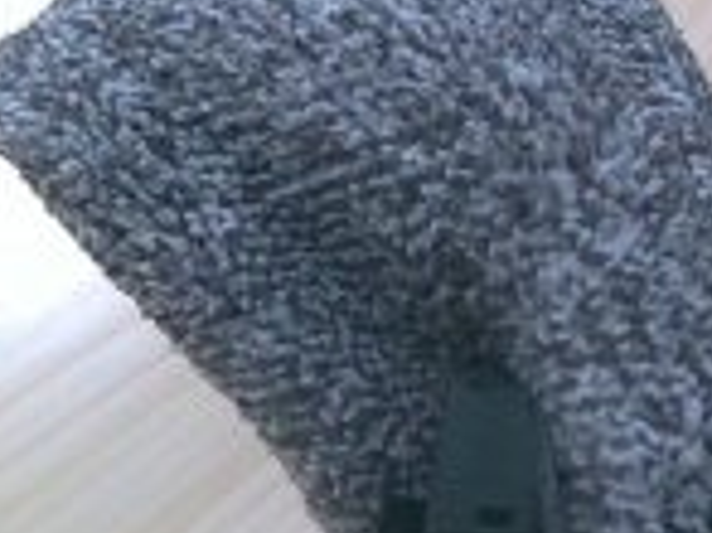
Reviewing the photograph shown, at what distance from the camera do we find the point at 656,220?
104 mm

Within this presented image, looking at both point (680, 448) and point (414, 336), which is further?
point (414, 336)

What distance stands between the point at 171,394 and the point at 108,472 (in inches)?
0.91

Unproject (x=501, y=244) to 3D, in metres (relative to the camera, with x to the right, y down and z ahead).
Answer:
(0.014, -0.002, 0.099)

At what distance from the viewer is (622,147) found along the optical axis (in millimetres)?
109

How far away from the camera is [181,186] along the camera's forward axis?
0.10m

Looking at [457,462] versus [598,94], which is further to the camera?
[598,94]

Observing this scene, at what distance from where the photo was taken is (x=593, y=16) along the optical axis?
0.410 ft

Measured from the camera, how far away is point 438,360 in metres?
0.11

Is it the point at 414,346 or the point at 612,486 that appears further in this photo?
the point at 414,346

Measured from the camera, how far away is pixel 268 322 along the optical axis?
0.360 ft

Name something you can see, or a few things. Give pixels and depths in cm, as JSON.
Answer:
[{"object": "grey cloth", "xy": [462, 191], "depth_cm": 10.0}]

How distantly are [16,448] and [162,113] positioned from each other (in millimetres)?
154

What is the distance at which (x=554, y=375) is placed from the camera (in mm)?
93

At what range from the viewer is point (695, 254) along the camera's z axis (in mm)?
102

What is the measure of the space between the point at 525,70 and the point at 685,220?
0.90 inches

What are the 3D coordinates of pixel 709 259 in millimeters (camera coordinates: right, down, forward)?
(36, -1, 102)
